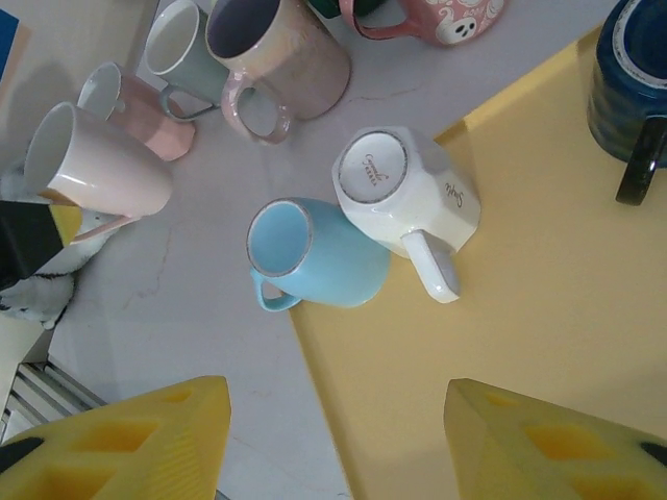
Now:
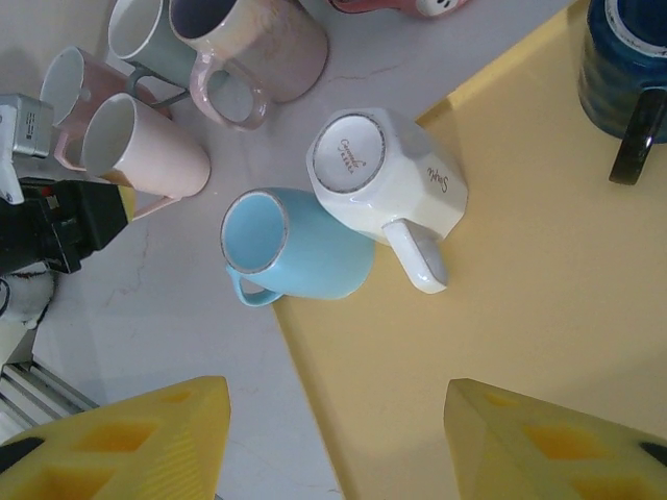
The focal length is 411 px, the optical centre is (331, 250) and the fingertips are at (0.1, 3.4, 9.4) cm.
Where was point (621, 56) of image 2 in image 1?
[627, 87]
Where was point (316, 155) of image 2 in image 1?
[342, 168]
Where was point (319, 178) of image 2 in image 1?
[344, 189]
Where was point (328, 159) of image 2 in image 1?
[353, 172]
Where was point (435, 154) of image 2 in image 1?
[452, 171]
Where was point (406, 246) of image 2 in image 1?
[423, 256]
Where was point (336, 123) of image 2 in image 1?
[361, 139]
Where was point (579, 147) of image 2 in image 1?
[588, 169]
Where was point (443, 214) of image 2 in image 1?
[457, 227]
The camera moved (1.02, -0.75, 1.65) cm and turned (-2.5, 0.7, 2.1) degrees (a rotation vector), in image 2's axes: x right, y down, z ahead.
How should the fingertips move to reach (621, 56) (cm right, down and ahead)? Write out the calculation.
Match in image 1: (627, 87)
Lens distortion: small
Without the rotation = (627, 87) rotated by (2.5, -0.7, -2.1) degrees = (618, 57)
Disparity in x = 618 - 621 = -3 px, too small to triangulate
Depth ≈ 19.3 cm
Right of the camera ≈ 13.8 cm
Down from the camera ≈ -9.2 cm
From the fingertips = (right, down, depth) - fingertips = (13.8, -9.2, 19.3) - (0.1, 3.4, 9.4) = (13.7, -12.6, 9.9) cm
Would closing now pinch that exact spot? no
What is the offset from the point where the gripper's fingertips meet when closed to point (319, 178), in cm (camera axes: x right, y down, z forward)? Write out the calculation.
Match in image 1: (344, 189)
Lens distortion: small
Without the rotation = (344, 189) rotated by (2.5, -0.7, -2.1) degrees = (336, 170)
Disparity in x = 336 - 319 = 17 px
Pixels from centre = 336 - 331 = 5 px
Depth = (focal length · move right - pixels from centre · move ahead) / disparity = (411 · 1.02 - 5 · 1.65) / 17 = (419.22 - 8.25) / 17 = 410.97 / 17 = 24.2 cm
Right of the camera = (x - centre x) · depth / focal length = (319 - 331) · 24.2 / 411 = -0.7 cm
Down from the camera = (y - centre y) · depth / focal length = (178 - 250) · 24.2 / 411 = -4.2 cm
From the fingertips = (right, down, depth) - fingertips = (-0.7, -4.2, 24.2) - (0.1, 3.4, 9.4) = (-0.8, -7.6, 14.8) cm
Would closing now pinch that exact spot? no
